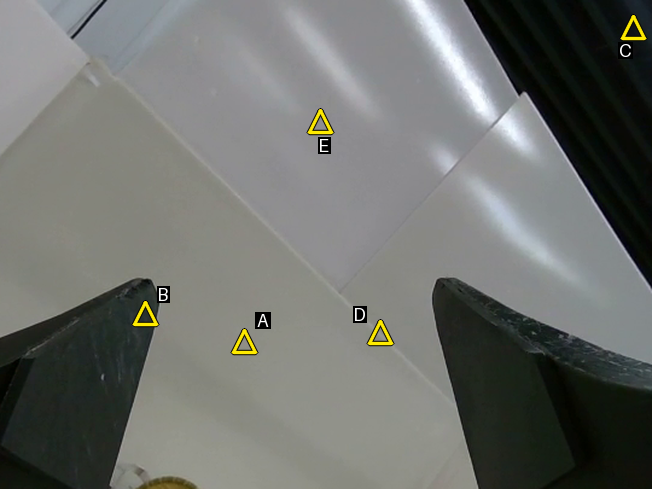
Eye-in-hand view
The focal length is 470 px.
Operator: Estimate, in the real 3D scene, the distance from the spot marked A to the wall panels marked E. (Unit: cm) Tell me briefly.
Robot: I get 46.3 cm.
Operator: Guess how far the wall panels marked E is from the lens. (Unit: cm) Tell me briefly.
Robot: It's about 94.3 cm away.
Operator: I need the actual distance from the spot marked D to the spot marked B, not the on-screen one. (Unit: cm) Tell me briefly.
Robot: Estimated: 95.3 cm.
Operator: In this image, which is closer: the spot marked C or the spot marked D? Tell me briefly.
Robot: The spot marked D, it seems.
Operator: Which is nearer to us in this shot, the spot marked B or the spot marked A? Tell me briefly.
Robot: The spot marked B is closer.
